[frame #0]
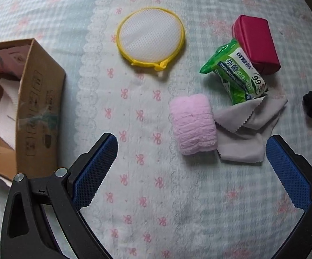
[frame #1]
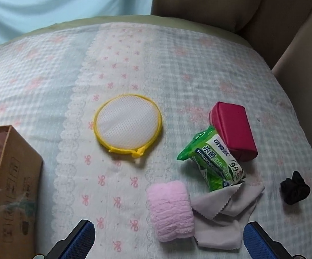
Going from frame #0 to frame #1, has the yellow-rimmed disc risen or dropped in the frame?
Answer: Dropped.
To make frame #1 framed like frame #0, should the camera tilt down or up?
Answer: Down.
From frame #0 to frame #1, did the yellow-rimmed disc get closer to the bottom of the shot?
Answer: Yes.
